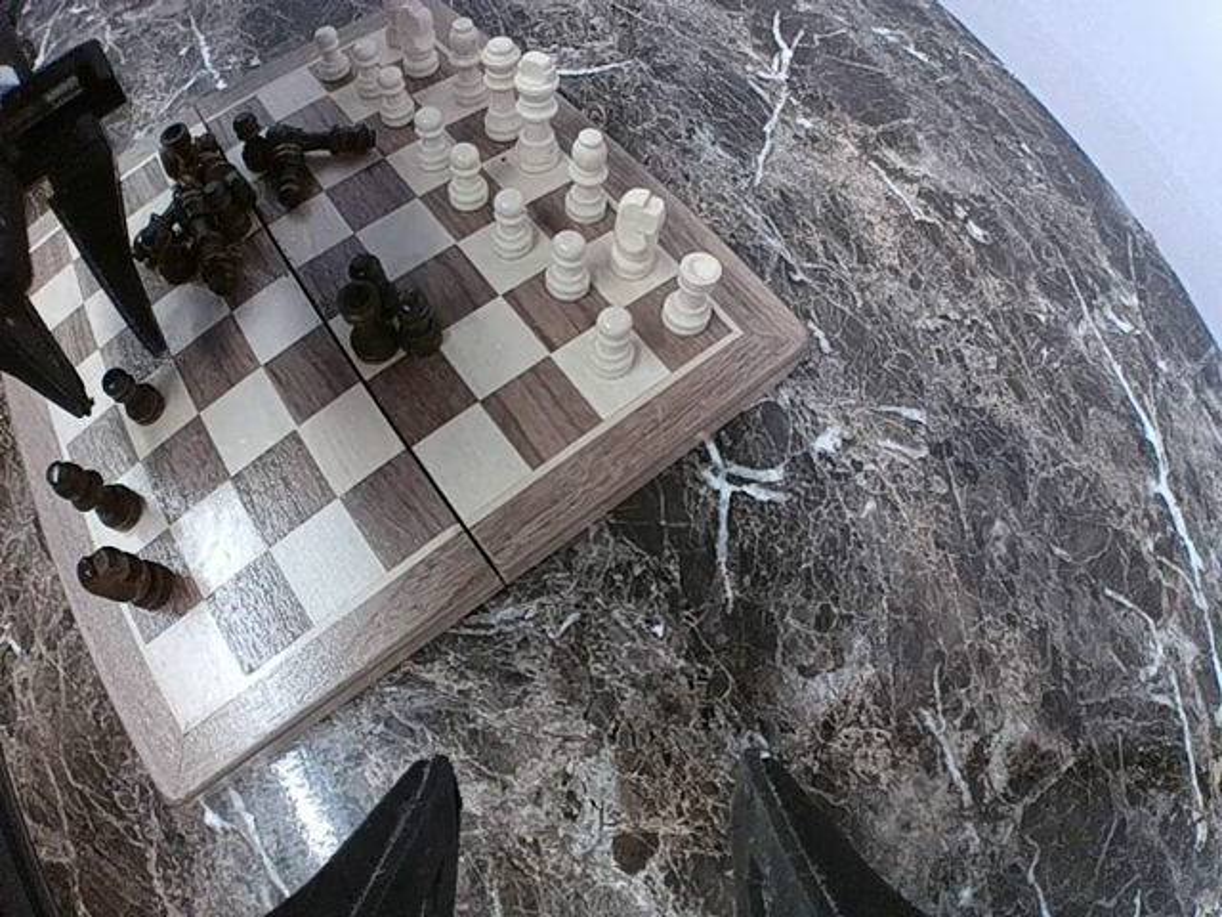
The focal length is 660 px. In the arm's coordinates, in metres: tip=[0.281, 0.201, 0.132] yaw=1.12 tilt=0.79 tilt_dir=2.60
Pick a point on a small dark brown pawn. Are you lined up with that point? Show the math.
Small dark brown pawn: at (111, 574)
Where the gripper would land if lowered straight down: (565, 732)
Offset right in the picture: about -0.141 m
Offset up in the picture: about 0.038 m
Picture right, in the arm's axes = (cos(yaw), sin(yaw)) = (cos(1.12), sin(1.12)) = (0.436, 0.900)
Picture up, in the arm's axes = (-sin(yaw), cos(yaw)) = (-0.900, 0.436)
Move = offset right * picture right + offset up * picture up = -0.141 * (0.436, 0.900) + 0.038 * (-0.900, 0.436) = (-0.096, -0.110) m
New position = tip + move = (0.281, 0.201) + (-0.096, -0.110) = (0.185, 0.091) m
Length of the move = sqrt((-0.096)^2 + (-0.110)^2) = 0.146 m
Lined up (within 0.02 m)? 0.146 >= 0.02, so no
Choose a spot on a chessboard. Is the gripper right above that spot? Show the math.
Chessboard: at (340, 501)
Where the gripper would land if lowered straight down: (565, 732)
Offset right in the picture: about -0.075 m
Offset up in the picture: about 0.073 m
Picture right, in the arm's axes = (cos(yaw), sin(yaw)) = (cos(1.12), sin(1.12)) = (0.436, 0.900)
Picture up, in the arm's axes = (-sin(yaw), cos(yaw)) = (-0.900, 0.436)
Move = offset right * picture right + offset up * picture up = -0.075 * (0.436, 0.900) + 0.073 * (-0.900, 0.436) = (-0.098, -0.036) m
New position = tip + move = (0.281, 0.201) + (-0.098, -0.036) = (0.183, 0.165) m
Length of the move = sqrt((-0.098)^2 + (-0.036)^2) = 0.104 m
Lined up (within 0.02 m)? 0.104 >= 0.02, so no
